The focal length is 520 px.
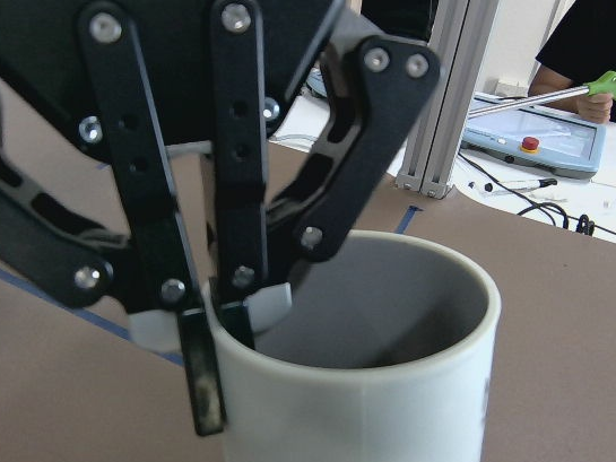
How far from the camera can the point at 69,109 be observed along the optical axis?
0.362 ft

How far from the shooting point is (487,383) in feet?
0.494

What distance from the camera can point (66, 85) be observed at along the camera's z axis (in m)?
0.108

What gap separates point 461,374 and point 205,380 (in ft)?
0.223

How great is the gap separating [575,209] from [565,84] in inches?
25.42

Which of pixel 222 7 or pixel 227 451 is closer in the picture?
pixel 222 7

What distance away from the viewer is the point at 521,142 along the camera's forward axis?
3.309 feet

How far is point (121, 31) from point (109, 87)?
0.038 ft

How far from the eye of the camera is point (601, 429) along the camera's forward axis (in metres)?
0.438

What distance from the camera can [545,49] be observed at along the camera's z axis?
1.445 meters

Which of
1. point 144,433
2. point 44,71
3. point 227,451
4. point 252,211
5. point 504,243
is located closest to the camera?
point 44,71

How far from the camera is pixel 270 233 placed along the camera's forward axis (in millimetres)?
143

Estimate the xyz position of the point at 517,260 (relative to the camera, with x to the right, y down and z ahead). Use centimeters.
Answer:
(24.0, 3.4, 60.9)

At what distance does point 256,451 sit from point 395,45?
113mm

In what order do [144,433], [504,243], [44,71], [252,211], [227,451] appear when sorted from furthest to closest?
[504,243] > [144,433] > [227,451] > [252,211] > [44,71]

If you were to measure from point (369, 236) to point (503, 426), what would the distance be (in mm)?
318

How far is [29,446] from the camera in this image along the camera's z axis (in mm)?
380

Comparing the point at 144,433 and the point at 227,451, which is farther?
the point at 144,433

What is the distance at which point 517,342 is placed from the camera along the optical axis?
1.663ft

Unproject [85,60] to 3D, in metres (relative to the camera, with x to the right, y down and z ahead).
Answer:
(-0.045, -0.035, 0.104)

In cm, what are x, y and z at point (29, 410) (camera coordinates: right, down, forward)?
(-21.8, 14.1, 40.4)

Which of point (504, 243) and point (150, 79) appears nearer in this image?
point (150, 79)
